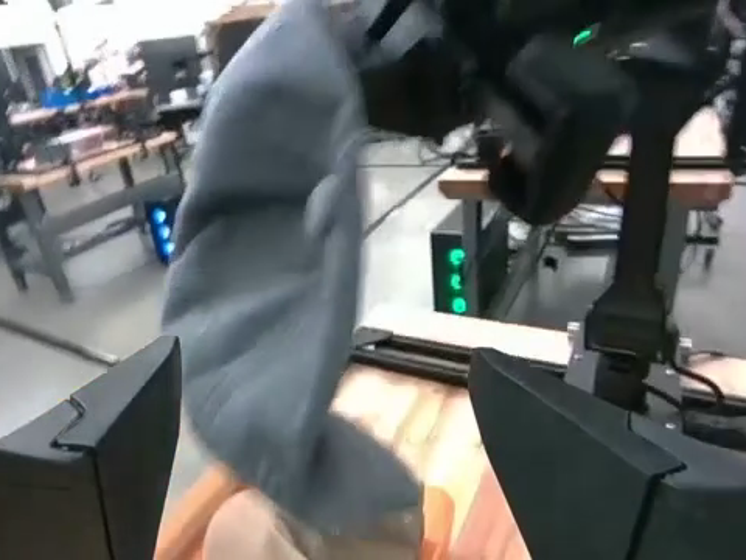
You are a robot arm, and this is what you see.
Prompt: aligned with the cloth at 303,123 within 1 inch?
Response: No

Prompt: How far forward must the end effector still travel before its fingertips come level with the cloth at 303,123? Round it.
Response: About 11 centimeters

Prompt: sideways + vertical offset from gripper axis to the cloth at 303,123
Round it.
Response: Left: 1 centimeter, then up: 5 centimeters

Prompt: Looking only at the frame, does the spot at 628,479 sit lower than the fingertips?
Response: Yes

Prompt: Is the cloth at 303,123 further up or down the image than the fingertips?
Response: Up

